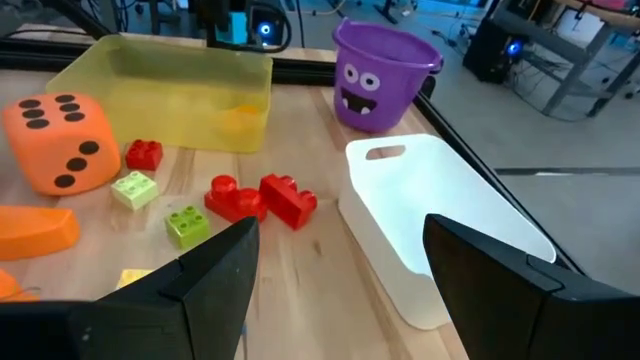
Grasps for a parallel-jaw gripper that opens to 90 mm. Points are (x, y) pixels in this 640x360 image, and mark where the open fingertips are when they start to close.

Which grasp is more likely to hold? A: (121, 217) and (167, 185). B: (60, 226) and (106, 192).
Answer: A

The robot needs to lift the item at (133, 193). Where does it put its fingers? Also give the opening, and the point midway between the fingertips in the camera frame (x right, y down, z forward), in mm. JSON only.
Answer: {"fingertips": [[109, 212], [162, 180]], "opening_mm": 64, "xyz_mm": [-196, 19, 350]}

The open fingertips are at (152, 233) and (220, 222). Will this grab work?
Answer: Yes

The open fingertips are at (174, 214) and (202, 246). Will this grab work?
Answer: Yes

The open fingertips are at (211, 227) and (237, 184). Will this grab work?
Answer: Yes

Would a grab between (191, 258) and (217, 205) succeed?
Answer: No

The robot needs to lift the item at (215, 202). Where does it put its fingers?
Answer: [[200, 195], [268, 223]]

